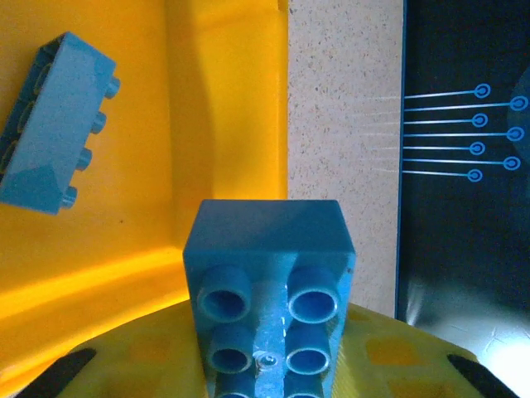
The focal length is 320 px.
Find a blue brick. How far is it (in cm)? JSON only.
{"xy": [267, 240], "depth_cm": 6.3}
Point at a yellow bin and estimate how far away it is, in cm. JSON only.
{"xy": [224, 99], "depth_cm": 14.9}
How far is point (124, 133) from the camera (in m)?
0.16
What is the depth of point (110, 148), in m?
0.16
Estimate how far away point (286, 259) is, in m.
0.06
